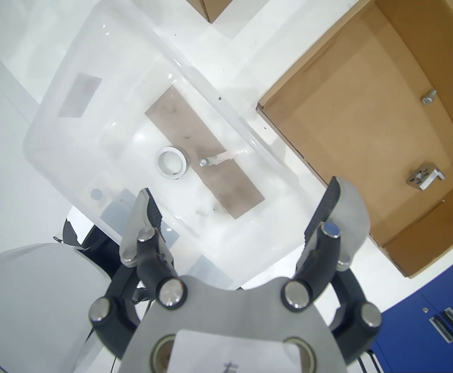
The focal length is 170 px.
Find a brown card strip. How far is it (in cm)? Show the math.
Pixel: (226, 184)
Edge pixels: (158, 99), (250, 209)
Size in pixels = √((250 − 158)² + (209 − 99)²) = 143 px
Real size ≈ 21.9 cm
Distance from the camera = focal length × real size / size in pixels = 170 × 21.9 / 143 = 26.0 cm
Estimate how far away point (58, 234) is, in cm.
114.4
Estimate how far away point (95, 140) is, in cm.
25.9
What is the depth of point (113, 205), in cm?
21.9
